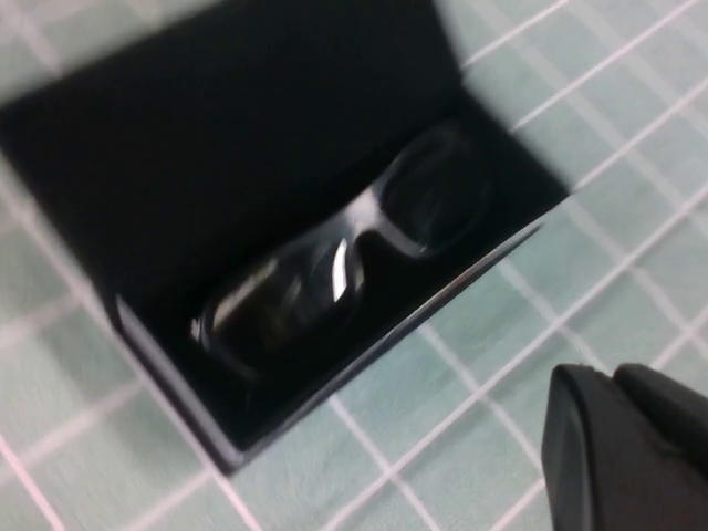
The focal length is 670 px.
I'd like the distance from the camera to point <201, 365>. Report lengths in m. Roughly 0.203 m
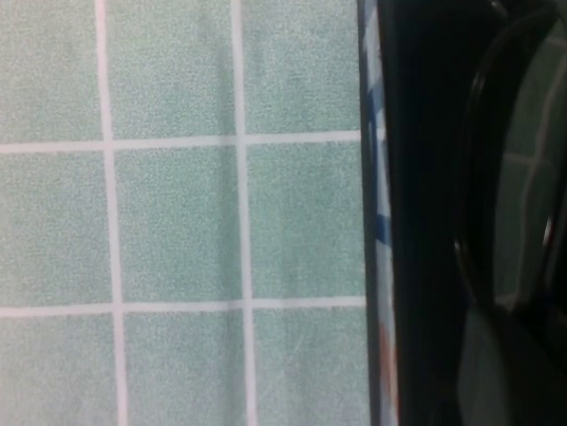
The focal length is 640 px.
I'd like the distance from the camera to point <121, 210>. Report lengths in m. Roughly 0.216 m
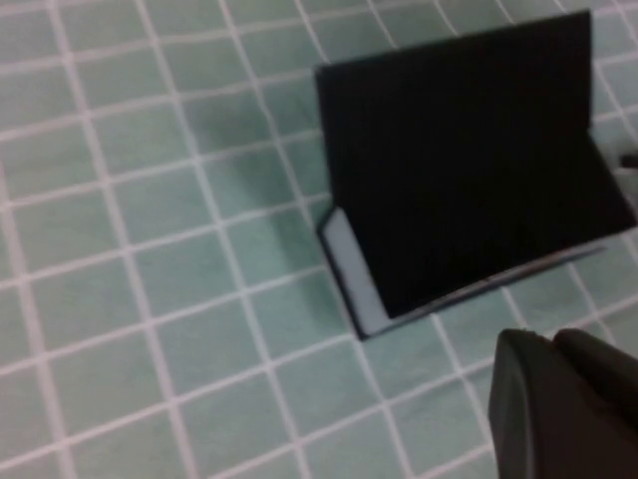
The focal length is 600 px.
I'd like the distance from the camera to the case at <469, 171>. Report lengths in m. Roughly 0.315 m
